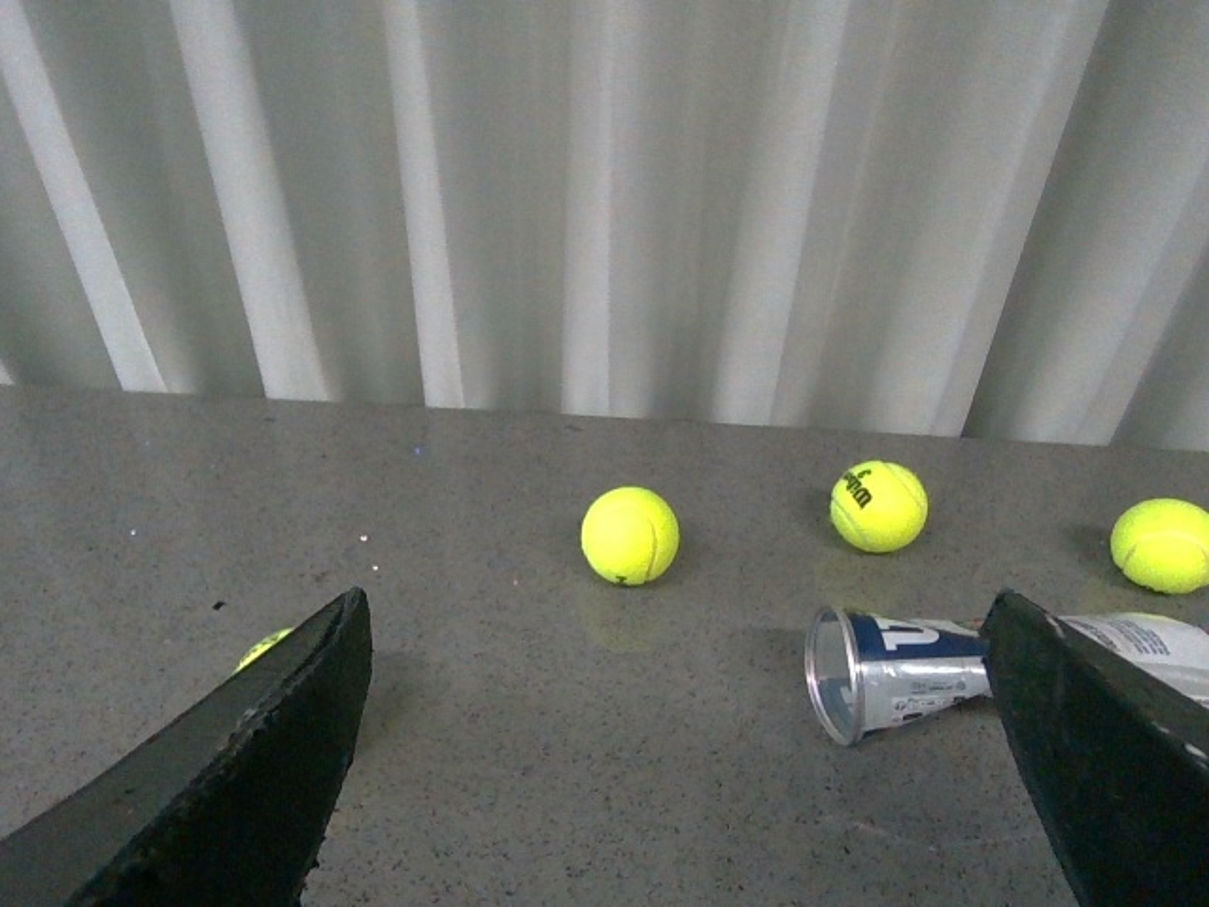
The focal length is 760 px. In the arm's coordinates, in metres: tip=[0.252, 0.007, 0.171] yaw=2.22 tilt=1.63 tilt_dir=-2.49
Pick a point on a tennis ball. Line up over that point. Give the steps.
Tennis ball: pixel (631, 530)
Where the gripper would land: below the image
Offset right in the image ≈ 0.015 m
Offset up in the image ≈ 0.345 m
Image right, in the arm's axes = (cos(yaw), sin(yaw)) = (cos(2.22), sin(2.22)) = (-0.605, 0.797)
Image up, in the arm's axes = (-sin(yaw), cos(yaw)) = (-0.797, -0.605)
Move = offset right · image right + offset up · image up = 0.015 · (-0.605, 0.797) + 0.345 · (-0.797, -0.605) = (-0.284, -0.197) m
Target = tip + move = (0.252, 0.007) + (-0.284, -0.197) = (-0.032, -0.190) m
Distance to move = √((-0.284)² + (-0.197)²) = 0.346 m
Already lined up (within 0.02 m)? 0.346 ≥ 0.02, so no
